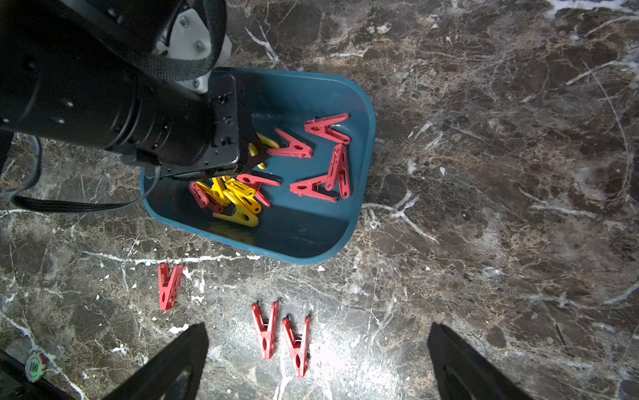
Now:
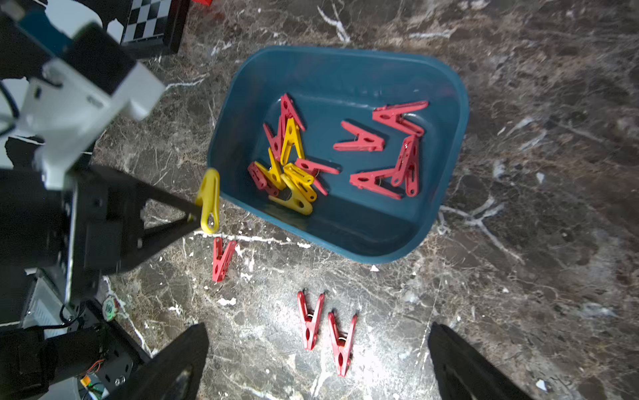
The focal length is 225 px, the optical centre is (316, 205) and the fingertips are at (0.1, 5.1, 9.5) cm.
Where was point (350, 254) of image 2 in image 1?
[294, 259]
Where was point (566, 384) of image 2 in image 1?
[478, 337]
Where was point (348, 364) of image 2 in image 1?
[306, 364]
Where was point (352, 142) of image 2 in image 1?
[285, 151]
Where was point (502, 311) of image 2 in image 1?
[427, 286]
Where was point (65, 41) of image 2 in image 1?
out of view
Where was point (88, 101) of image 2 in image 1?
out of view
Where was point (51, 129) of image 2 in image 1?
out of view
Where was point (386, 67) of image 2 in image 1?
[307, 85]
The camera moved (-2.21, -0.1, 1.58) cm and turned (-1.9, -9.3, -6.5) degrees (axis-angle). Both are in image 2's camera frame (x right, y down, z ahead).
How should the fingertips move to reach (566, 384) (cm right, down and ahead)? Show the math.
Match in image 1: (478, 337)
Lens distortion: small
With the camera's turn undone = (478, 337) rotated by (1.9, 9.3, 6.5) degrees = (518, 366)
Disparity in x = 518 - 566 = -48 px
Pixels from centre = 518 - 316 = 202 px
Depth = (focal length * move right - pixels from centre * move ahead) / disparity = (225 * (-2.21) - 202 * 1.58) / (-48) = (-497.25 - 319.16) / (-48) = -816.41 / (-48) = 17.0 cm
Right of the camera: about 19.1 cm
Down from the camera: about 12.7 cm
Offset = (right, down, depth) - fingertips = (19.1, 12.7, 17.0) - (0.1, 5.1, 9.5) = (19.0, 7.6, 7.5) cm
Would closing now pinch that exact spot? no
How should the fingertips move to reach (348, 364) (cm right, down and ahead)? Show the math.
Match in image 1: (306, 364)
Lens distortion: small
With the camera's turn undone = (306, 364) rotated by (1.9, 9.3, 6.5) degrees = (325, 353)
Disparity in x = 325 - 348 = -23 px
Pixels from centre = 325 - 316 = 9 px
Depth = (focal length * move right - pixels from centre * move ahead) / disparity = (225 * (-2.21) - 9 * 1.58) / (-23) = (-497.25 - 14.22) / (-23) = -511.47 / (-23) = 22.2 cm
Right of the camera: about 3.2 cm
Down from the camera: about 14.7 cm
Offset = (right, down, depth) - fingertips = (3.2, 14.7, 22.2) - (0.1, 5.1, 9.5) = (3.1, 9.6, 12.7) cm
Would closing now pinch that exact spot? no
